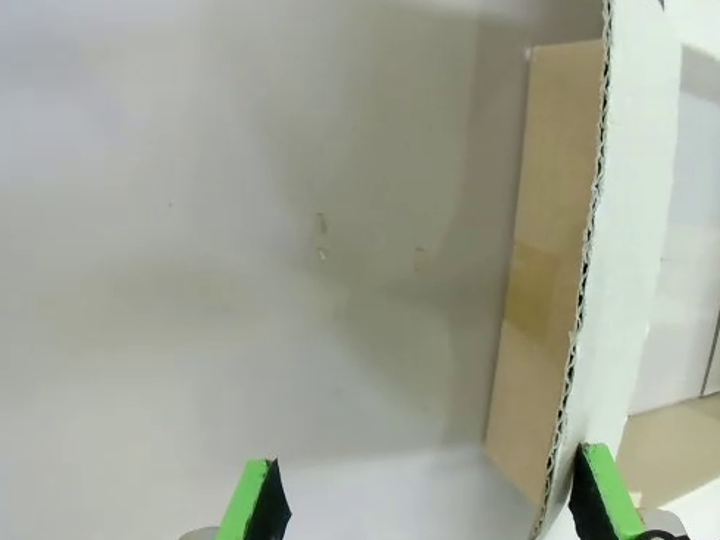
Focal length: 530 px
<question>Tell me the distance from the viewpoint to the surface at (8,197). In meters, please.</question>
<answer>0.207 m</answer>
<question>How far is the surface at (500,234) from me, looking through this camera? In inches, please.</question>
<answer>11.3 in</answer>
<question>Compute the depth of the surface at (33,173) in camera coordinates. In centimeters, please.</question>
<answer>20.8 cm</answer>
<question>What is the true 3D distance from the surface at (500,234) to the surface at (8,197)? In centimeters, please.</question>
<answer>25.2 cm</answer>
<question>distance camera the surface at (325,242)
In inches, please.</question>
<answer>10.2 in</answer>
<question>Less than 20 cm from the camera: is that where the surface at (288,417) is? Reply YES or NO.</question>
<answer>NO</answer>
